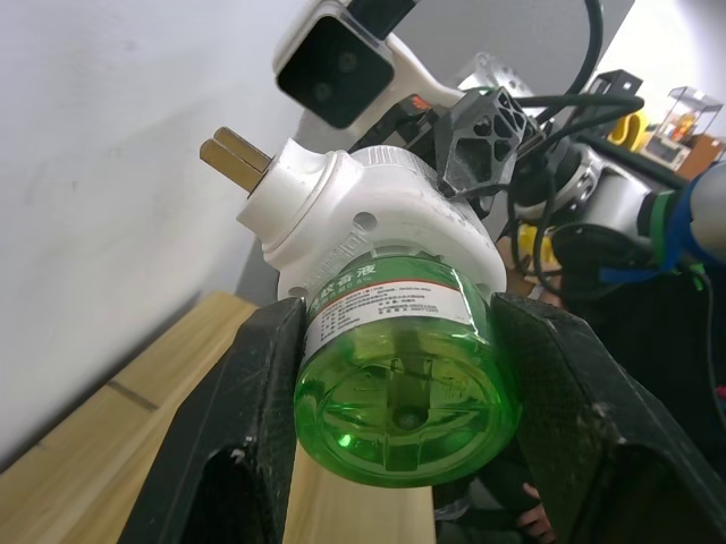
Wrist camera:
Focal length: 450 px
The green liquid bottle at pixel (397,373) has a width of 1.4 inches.
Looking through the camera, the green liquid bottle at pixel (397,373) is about 3.1 inches away.
